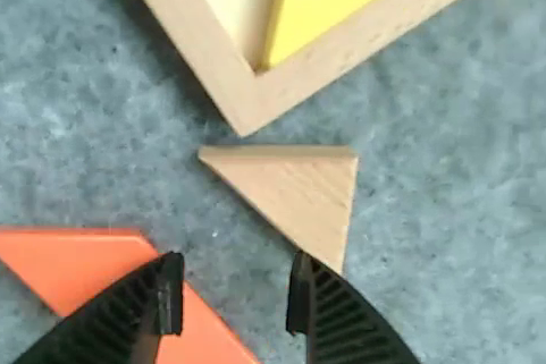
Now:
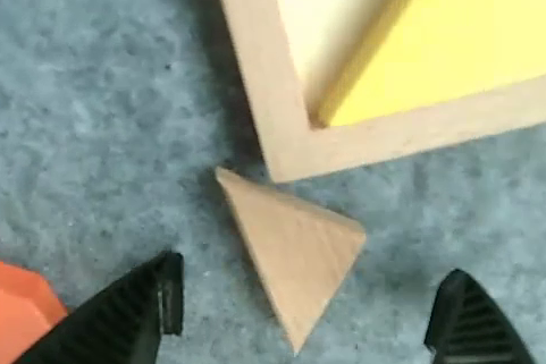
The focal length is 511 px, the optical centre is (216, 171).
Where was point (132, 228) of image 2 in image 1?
[132, 211]
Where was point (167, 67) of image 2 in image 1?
[114, 50]
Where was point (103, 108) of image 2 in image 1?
[71, 107]
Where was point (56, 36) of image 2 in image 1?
[9, 55]
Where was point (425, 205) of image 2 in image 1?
[396, 94]
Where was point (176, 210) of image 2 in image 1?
[166, 180]
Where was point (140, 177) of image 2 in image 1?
[123, 160]
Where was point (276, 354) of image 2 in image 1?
hidden
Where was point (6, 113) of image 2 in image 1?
out of view
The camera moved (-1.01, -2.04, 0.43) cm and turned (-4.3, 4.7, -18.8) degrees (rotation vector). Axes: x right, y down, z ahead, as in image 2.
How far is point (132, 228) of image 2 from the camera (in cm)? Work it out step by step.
In image 1: (132, 211)
Lens distortion: small
With the camera's turn undone = (132, 211) rotated by (4.3, -4.7, 18.8) degrees = (87, 137)
Shift in y = 137 - 228 = -91 px
Pixels from centre = 137 - 171 = -34 px
Depth = (focal length * move down - pixels from centre * move ahead) / shift = (511 * (-2.04) - (-34) * 0.43) / (-91) = (-1042.44 - (-14.62)) / (-91) = -1027.82 / (-91) = 11.3 cm
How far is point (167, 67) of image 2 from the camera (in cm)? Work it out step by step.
In image 1: (114, 50)
Lens distortion: small
With the camera's turn undone = (114, 50) rotated by (4.3, -4.7, 18.8) degrees = (120, -28)
Shift in y = -28 - 67 = -95 px
Pixels from centre = -28 - 171 = -199 px
Depth = (focal length * move down - pixels from centre * move ahead) / shift = (511 * (-2.04) - (-199) * 0.43) / (-95) = (-1042.44 - (-85.57)) / (-95) = -956.87 / (-95) = 10.1 cm
